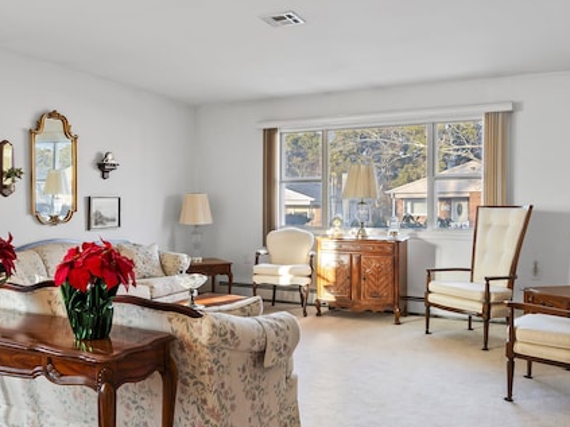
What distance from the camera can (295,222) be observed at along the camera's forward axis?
24.2 ft

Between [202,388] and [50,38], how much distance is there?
11.9 ft

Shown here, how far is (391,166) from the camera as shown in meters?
6.79

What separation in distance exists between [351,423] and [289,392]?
0.59 m

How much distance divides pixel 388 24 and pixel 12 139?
347 centimetres

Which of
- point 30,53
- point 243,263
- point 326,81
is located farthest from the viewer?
point 243,263

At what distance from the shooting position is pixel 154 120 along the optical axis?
22.8 ft

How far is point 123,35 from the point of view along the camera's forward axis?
4573 mm

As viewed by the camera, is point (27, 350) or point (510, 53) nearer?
point (27, 350)

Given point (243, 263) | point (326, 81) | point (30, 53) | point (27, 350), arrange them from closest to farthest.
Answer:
point (27, 350) → point (30, 53) → point (326, 81) → point (243, 263)

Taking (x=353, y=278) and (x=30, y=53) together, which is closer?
(x=30, y=53)

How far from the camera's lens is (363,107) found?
680 cm

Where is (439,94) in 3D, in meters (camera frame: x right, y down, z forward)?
(1.76, -1.35, 6.41)

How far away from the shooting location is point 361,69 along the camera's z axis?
5747 mm

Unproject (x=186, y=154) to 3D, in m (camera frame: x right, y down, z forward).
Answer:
(-1.37, -0.82, 7.65)

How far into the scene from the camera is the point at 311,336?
17.9 feet

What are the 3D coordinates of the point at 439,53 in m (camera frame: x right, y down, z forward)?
(1.42, -1.48, 5.17)

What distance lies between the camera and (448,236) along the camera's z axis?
6.45 metres

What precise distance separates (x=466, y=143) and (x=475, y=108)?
0.42 metres

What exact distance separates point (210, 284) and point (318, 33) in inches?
154

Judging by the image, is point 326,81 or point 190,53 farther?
point 326,81

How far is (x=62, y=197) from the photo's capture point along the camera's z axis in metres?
5.56

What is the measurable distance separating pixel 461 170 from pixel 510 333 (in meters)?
3.07
